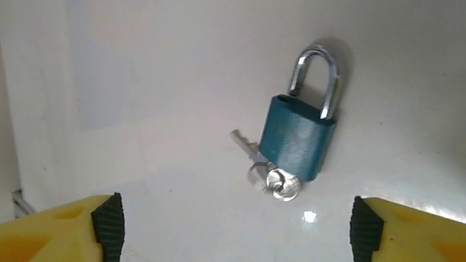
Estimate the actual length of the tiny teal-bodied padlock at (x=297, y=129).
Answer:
5 cm
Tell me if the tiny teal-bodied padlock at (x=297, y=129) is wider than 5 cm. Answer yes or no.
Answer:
no
